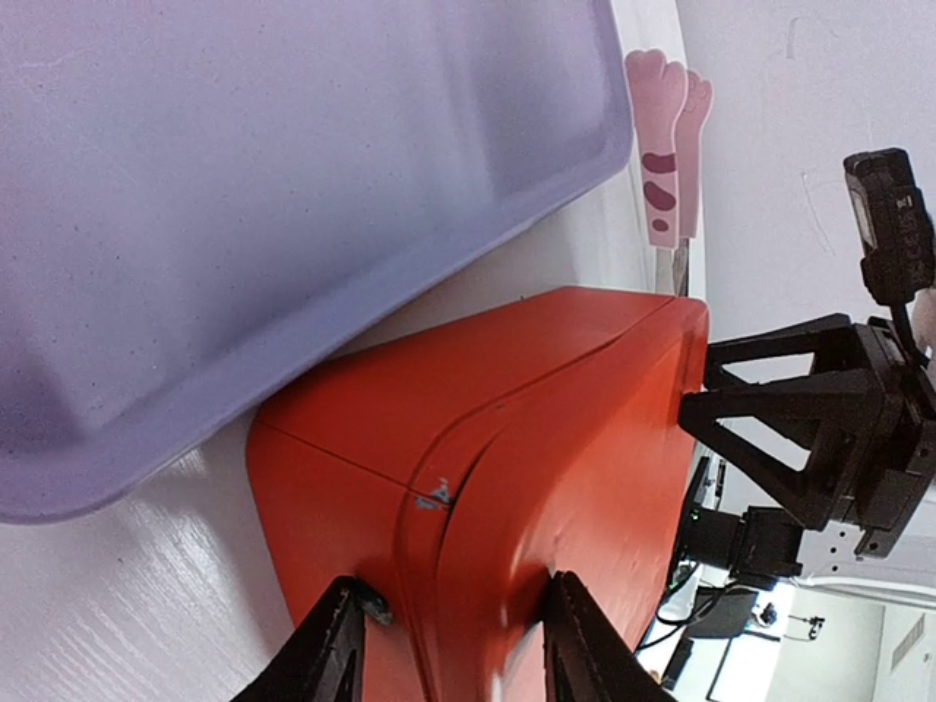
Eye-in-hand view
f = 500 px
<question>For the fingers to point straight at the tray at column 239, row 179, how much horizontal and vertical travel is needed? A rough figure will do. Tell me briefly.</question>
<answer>Roughly 5 cm to the left and 8 cm up.</answer>
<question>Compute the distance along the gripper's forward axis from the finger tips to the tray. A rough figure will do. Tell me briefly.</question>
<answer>Around 4 cm forward.</answer>
